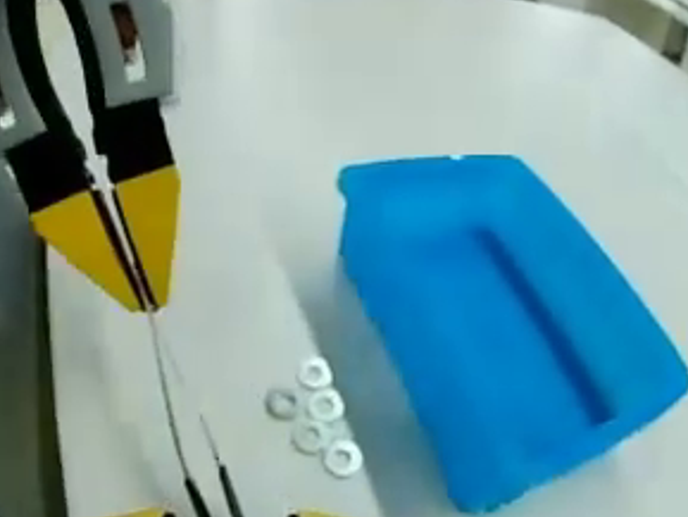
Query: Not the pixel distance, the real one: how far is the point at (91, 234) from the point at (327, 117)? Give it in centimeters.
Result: The distance is about 28 cm.
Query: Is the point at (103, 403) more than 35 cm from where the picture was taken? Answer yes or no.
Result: No
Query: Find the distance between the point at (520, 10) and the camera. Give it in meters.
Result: Somewhere near 0.83 m.
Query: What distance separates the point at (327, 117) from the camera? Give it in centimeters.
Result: Looks like 39 cm.
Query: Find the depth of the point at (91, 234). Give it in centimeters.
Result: 14 cm or so.
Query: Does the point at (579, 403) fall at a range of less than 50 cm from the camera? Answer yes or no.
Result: Yes
